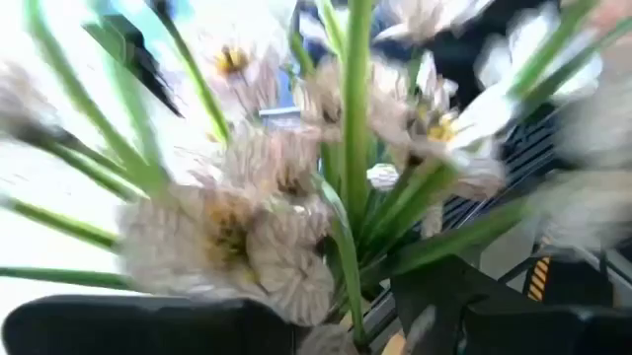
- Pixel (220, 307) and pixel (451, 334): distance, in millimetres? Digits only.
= 49
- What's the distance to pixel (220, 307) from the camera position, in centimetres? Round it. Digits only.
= 4
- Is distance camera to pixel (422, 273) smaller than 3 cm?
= Nope.
